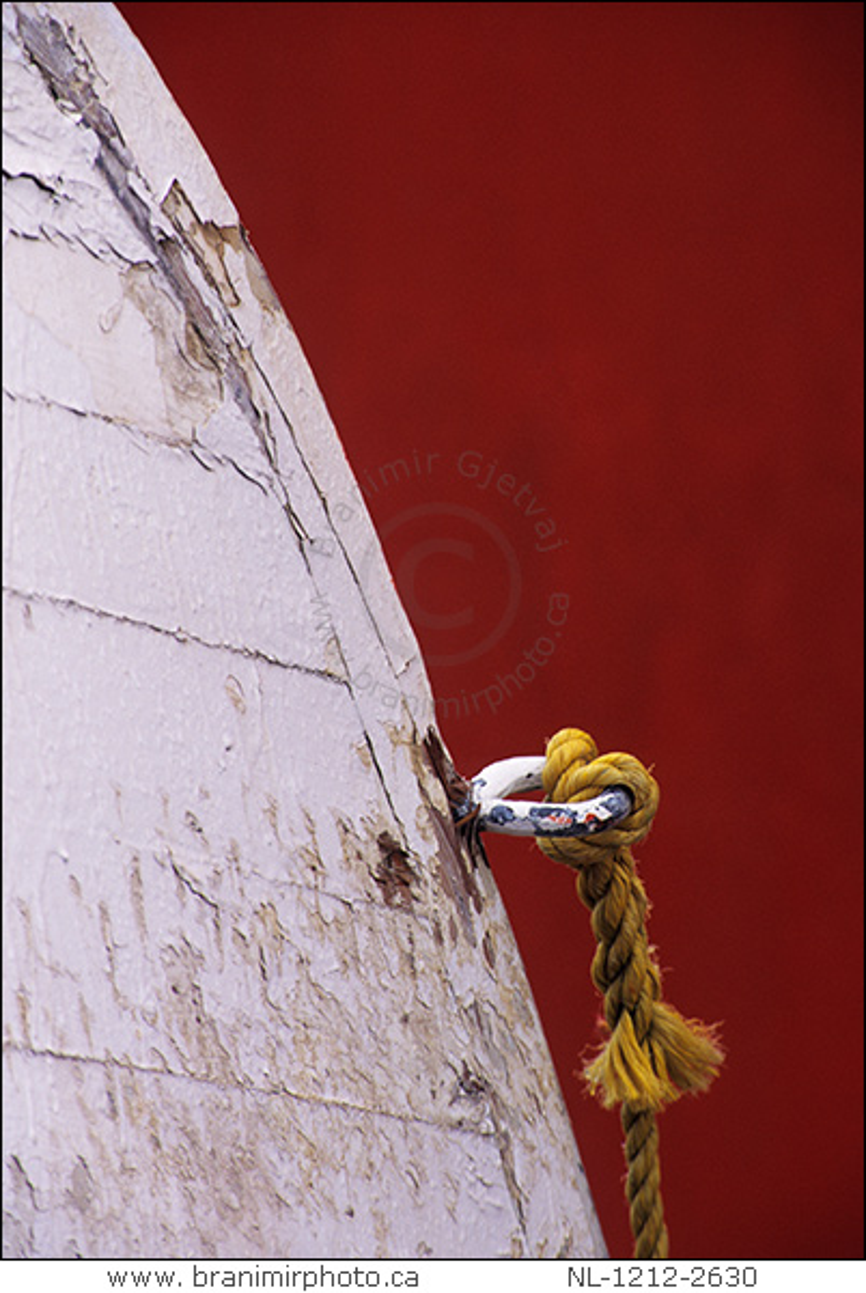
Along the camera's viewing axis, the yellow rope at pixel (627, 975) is 79.8 cm out.
